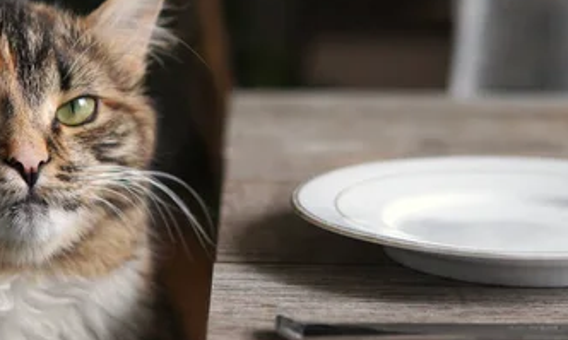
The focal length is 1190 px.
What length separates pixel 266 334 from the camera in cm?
72

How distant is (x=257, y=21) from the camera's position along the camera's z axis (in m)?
3.78

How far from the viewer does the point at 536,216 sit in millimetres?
936

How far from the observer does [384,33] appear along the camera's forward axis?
4003 millimetres

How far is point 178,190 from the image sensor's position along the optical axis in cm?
256

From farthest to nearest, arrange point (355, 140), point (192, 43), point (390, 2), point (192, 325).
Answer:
point (390, 2) > point (192, 43) > point (192, 325) > point (355, 140)

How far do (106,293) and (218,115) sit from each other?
6.06ft

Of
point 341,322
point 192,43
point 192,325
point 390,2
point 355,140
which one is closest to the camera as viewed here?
point 341,322

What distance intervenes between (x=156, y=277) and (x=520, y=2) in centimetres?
143

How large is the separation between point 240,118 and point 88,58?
0.43 meters

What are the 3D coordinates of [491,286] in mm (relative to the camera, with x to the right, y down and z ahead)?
(139, 78, 807)

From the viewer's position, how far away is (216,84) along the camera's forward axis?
278 centimetres

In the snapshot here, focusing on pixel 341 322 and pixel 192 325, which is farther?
pixel 192 325

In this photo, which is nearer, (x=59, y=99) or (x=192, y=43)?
(x=59, y=99)

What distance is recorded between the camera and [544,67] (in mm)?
2315

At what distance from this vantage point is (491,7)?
231 cm

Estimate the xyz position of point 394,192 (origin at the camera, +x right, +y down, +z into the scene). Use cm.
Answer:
(9, 2, 95)

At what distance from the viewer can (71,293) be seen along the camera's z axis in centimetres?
96

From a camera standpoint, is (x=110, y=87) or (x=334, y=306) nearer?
(x=334, y=306)

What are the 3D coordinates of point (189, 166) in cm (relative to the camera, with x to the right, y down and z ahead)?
(-23, -1, 286)

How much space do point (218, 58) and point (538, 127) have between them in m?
1.46

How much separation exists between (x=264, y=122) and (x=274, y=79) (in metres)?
1.81

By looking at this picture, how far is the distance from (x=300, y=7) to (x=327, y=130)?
254cm
